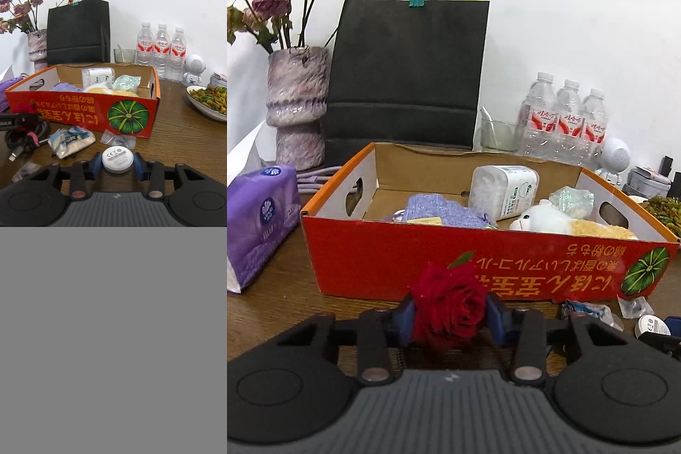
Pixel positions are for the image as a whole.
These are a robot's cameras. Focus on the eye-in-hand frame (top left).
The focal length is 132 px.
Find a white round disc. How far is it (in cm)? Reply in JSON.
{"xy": [117, 156], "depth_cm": 14.4}
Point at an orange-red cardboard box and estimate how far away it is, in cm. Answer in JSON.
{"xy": [75, 110], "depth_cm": 20.0}
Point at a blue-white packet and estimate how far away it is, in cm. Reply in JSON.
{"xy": [72, 140], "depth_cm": 17.6}
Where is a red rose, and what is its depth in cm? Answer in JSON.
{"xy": [26, 108], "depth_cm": 19.1}
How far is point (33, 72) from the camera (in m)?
0.650
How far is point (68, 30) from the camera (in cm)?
37.8
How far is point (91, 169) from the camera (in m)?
0.094
